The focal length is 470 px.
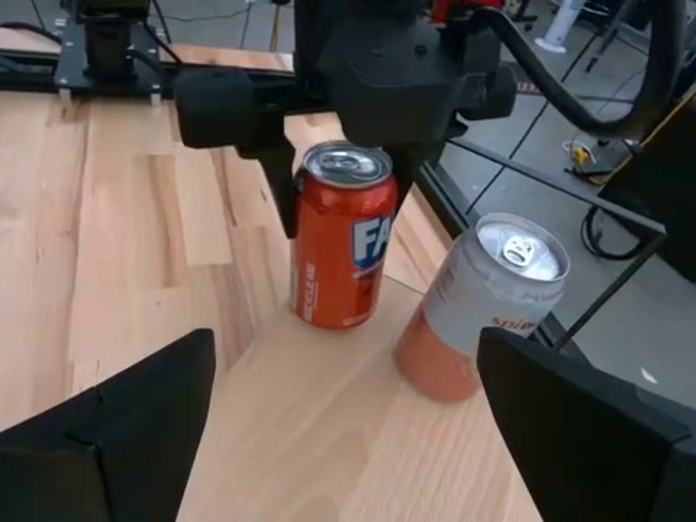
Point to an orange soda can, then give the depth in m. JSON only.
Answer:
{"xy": [341, 248], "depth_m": 0.295}

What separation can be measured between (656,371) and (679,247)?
713mm

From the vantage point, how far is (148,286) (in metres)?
0.391

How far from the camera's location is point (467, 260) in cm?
27.5

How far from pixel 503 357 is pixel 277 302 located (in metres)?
0.332

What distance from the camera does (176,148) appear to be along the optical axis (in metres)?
0.543

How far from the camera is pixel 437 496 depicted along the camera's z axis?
0.284 metres

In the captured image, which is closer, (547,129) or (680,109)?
(680,109)

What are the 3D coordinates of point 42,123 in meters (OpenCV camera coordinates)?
(-0.351, -0.158, 0.511)

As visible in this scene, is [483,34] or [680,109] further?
[680,109]

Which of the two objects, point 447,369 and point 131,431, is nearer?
point 131,431

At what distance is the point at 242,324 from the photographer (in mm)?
389

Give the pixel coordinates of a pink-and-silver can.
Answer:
[473,322]

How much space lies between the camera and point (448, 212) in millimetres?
566

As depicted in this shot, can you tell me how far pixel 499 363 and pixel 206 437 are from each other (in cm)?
22.1

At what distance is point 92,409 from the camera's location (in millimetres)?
64

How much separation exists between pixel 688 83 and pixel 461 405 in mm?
3324

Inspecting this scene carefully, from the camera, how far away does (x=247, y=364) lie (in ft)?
1.026

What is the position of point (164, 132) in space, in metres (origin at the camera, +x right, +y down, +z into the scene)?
(-0.226, -0.158, 0.562)
